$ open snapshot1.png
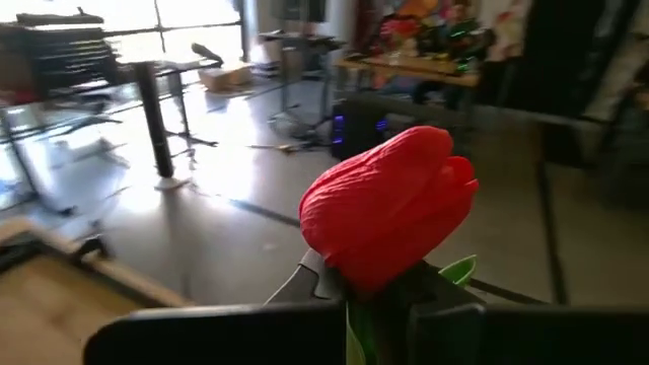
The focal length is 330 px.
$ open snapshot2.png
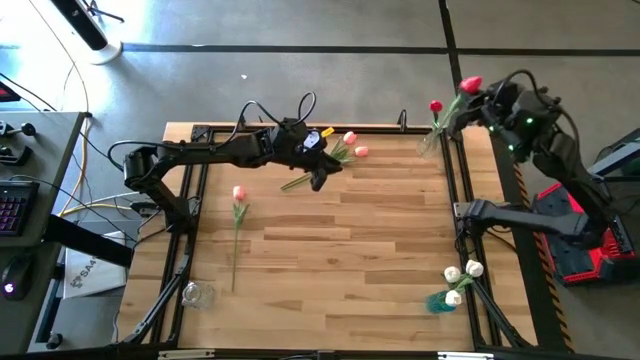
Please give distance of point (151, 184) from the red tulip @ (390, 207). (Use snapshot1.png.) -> 2.88 meters
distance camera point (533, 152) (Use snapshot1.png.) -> 3.53 meters
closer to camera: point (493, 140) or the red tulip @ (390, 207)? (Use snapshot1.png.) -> The red tulip @ (390, 207)
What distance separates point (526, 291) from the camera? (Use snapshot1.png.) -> 1.81 meters
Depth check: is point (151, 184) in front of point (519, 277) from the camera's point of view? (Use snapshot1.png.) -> No
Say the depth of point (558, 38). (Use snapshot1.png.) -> 3.77 meters
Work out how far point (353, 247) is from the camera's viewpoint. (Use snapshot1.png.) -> 0.08 meters
